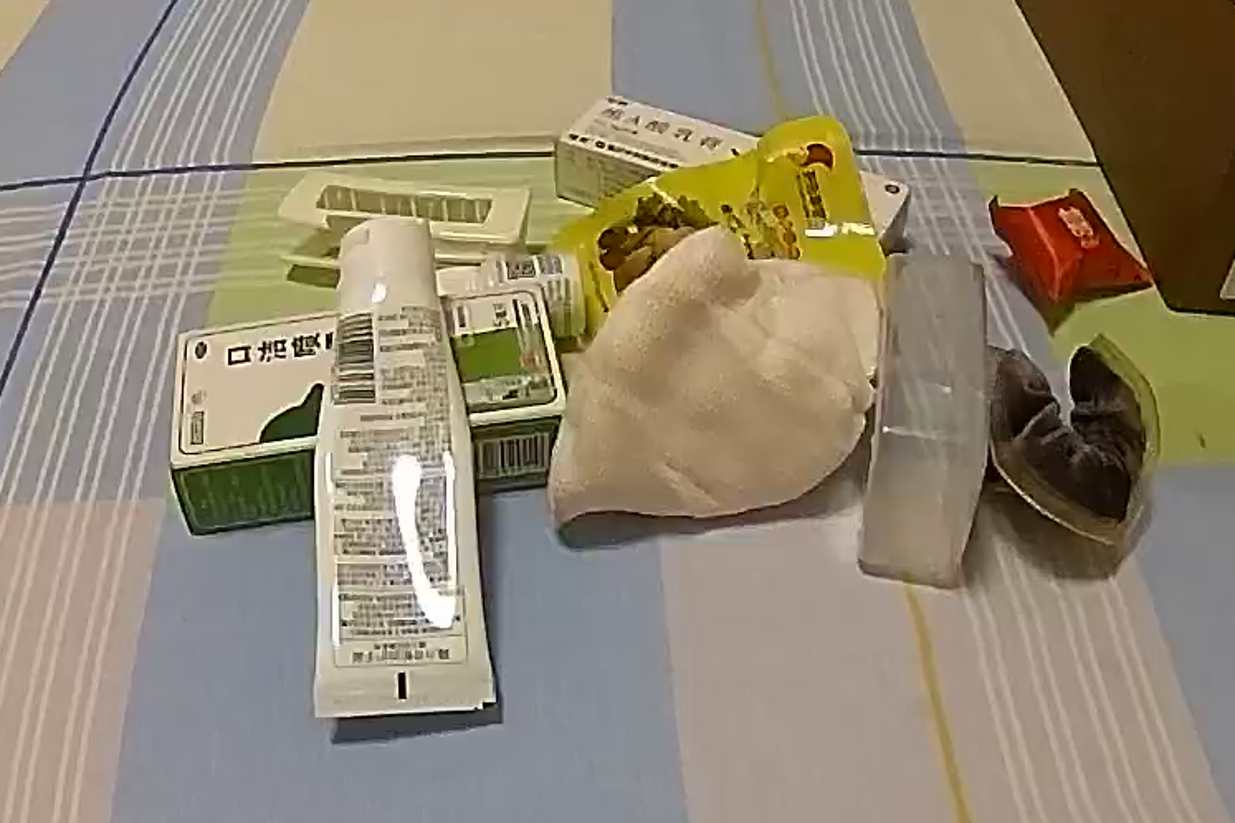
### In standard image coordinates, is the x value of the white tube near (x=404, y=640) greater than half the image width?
No

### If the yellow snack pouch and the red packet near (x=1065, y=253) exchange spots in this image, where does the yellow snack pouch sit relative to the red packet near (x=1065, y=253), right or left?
Right

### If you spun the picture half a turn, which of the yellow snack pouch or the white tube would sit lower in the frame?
The yellow snack pouch

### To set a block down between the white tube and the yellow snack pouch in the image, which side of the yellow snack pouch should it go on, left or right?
Left

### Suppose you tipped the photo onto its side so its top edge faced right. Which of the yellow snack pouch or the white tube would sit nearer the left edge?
The white tube

